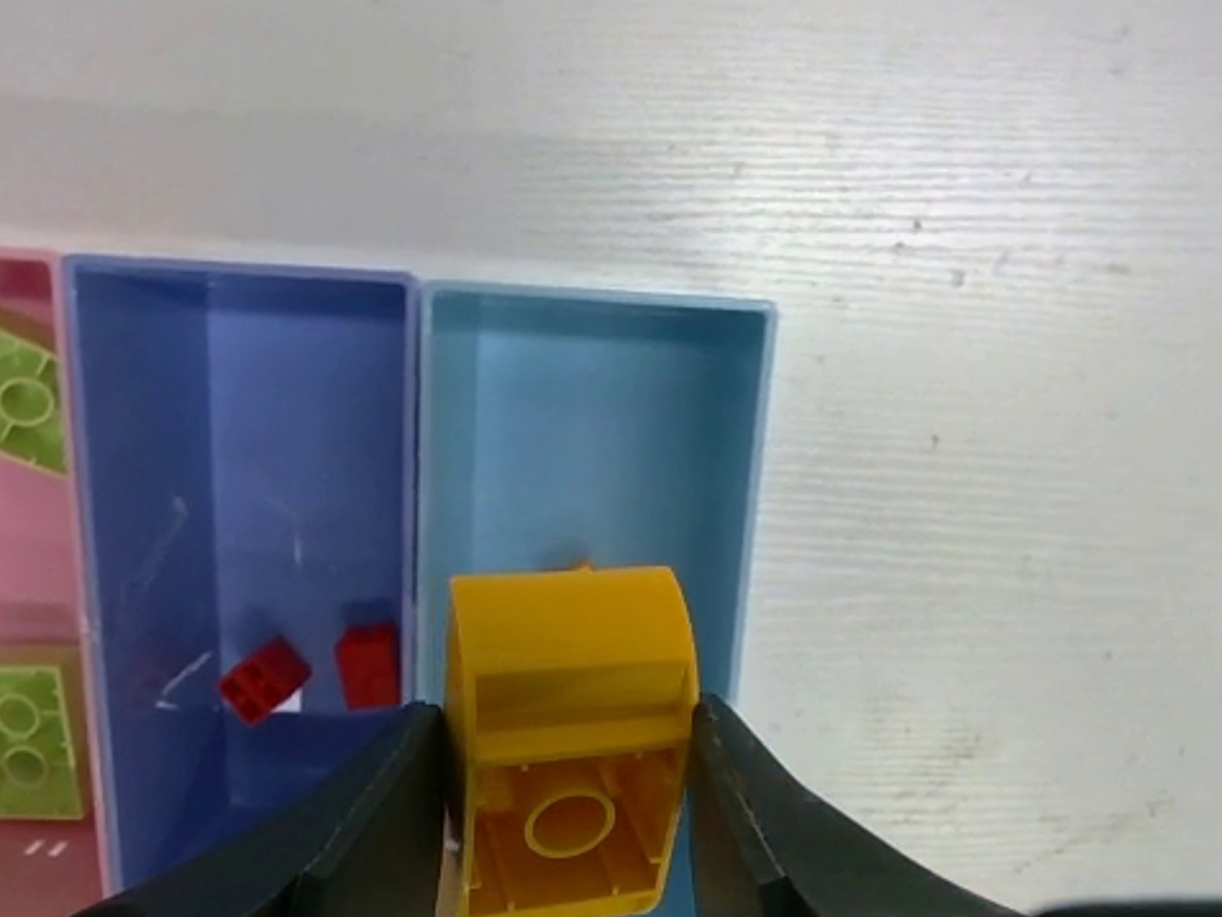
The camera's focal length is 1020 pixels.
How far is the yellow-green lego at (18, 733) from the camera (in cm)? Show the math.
Physical size ≈ 5.0 cm
Edges: (14, 646), (22, 817)
Size in pixels = √((22 − 14)² + (817 − 646)²) = 171 px
Depth = focal length × physical size / size in pixels = 1020 × 5.0 / 171 = 29.8 cm
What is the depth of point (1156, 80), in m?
0.26
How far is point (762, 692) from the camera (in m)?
0.31
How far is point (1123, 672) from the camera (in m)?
0.31
